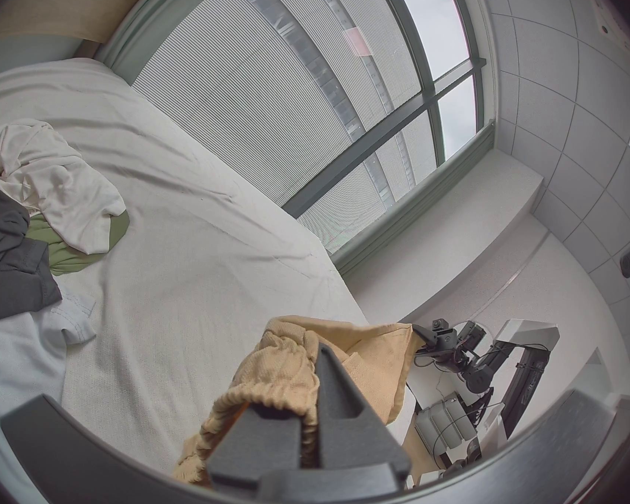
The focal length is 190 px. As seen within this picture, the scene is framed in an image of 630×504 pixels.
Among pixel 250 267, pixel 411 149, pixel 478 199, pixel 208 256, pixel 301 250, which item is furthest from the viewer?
pixel 478 199

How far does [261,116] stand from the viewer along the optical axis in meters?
0.98

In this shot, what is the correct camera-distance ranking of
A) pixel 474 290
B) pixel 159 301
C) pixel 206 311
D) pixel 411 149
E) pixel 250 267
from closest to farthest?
pixel 159 301, pixel 206 311, pixel 250 267, pixel 411 149, pixel 474 290

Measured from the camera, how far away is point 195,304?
293mm

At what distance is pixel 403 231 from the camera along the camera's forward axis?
207.7 centimetres

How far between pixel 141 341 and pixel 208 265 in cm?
22.1

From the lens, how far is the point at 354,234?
1960mm

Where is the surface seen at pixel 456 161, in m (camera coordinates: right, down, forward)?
(1.525, -0.955, 1.668)

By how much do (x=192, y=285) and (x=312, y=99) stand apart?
1281 millimetres

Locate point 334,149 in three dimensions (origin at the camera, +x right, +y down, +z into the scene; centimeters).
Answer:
(15.3, -78.5, 135.6)

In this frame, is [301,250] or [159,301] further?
[301,250]

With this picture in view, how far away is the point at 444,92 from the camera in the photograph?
3.822 ft

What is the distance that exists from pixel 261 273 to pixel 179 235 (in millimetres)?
251

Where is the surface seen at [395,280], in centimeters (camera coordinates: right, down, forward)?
(86.8, 30.5, 197.4)

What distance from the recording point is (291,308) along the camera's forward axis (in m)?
0.55

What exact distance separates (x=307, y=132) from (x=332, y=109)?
0.24 meters

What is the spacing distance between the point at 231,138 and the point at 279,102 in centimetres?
37.0

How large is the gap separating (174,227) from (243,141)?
94.5 centimetres

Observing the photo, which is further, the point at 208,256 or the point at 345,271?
the point at 345,271

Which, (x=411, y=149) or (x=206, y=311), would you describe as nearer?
(x=206, y=311)

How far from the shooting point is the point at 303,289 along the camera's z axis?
2.313ft

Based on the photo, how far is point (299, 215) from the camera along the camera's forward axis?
1509mm

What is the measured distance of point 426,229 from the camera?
6.432 feet
